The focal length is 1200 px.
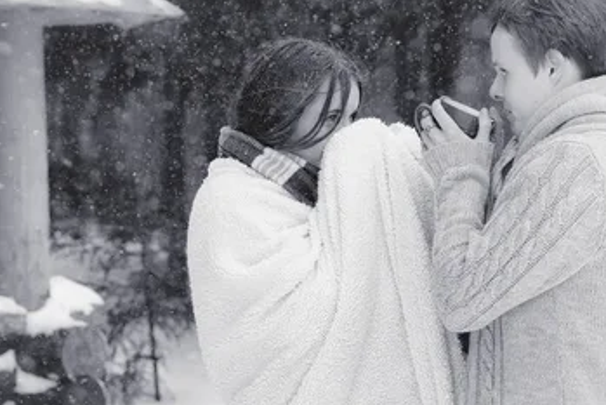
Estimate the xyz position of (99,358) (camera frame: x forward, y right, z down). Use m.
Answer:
(6.16, -1.05, 0.81)

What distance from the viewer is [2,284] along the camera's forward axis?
595 cm

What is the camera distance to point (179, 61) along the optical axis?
30.5 ft

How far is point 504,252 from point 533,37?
462 mm

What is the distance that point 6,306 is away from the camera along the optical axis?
231 inches

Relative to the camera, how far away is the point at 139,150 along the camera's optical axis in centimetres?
999

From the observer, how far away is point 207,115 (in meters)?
9.59

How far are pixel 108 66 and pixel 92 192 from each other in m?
0.97

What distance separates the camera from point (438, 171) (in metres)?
2.41

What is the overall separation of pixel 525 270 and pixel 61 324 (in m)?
4.09

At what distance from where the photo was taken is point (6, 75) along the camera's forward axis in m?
5.99

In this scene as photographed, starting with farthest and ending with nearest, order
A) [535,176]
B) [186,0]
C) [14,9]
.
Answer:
1. [186,0]
2. [14,9]
3. [535,176]

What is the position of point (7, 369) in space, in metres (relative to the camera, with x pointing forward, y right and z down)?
(6.16, -1.52, 0.86)

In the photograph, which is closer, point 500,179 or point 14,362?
point 500,179

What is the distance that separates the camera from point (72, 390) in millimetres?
6077

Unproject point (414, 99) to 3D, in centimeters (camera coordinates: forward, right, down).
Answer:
(964, 90, -82)

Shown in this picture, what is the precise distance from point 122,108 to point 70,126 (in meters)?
0.44

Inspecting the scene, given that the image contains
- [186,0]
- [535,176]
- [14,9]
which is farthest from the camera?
[186,0]

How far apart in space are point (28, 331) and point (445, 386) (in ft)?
12.8

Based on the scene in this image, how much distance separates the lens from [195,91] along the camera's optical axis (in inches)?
372

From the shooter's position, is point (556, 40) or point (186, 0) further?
point (186, 0)

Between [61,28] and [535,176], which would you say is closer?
[535,176]

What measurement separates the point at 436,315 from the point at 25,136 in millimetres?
3956
